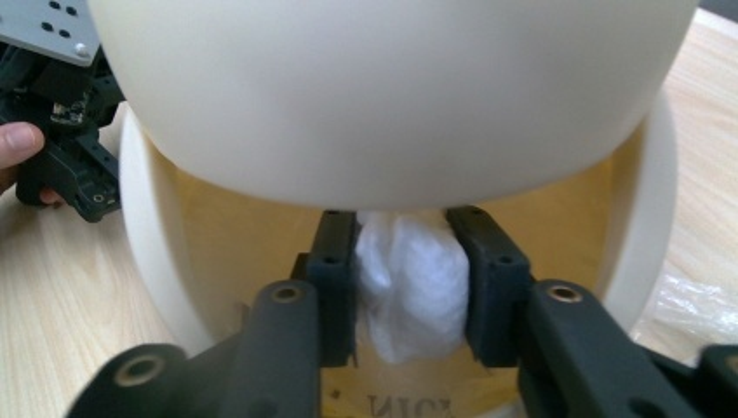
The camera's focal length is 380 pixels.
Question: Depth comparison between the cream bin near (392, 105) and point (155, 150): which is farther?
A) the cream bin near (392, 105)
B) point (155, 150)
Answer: B

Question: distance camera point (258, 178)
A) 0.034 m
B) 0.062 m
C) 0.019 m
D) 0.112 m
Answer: B

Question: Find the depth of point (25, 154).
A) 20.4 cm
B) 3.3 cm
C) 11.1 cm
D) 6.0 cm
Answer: A

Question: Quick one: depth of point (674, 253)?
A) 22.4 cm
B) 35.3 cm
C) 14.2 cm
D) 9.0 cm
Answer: A

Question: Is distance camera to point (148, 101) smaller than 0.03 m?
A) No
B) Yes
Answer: A

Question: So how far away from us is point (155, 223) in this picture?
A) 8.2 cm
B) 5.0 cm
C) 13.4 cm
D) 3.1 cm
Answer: A

